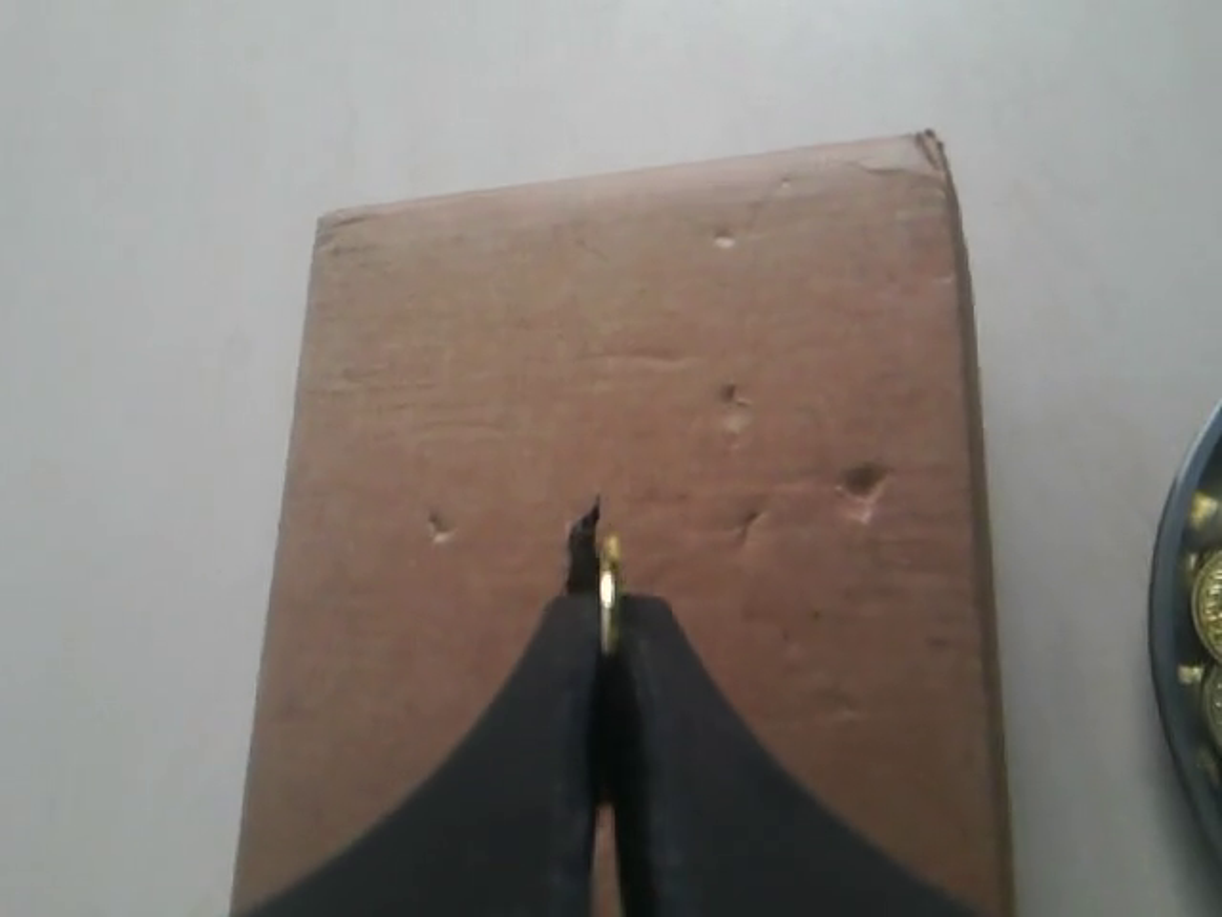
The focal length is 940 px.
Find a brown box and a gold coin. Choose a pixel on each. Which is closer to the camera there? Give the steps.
Brown box: at (722, 348), depth ≈ 17.0 cm
Gold coin: at (1207, 591), depth ≈ 21.7 cm
Comparison: 17.0 < 21.7
Answer: brown box
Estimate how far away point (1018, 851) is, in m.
0.227
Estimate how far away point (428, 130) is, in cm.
33.9
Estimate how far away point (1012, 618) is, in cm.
23.9
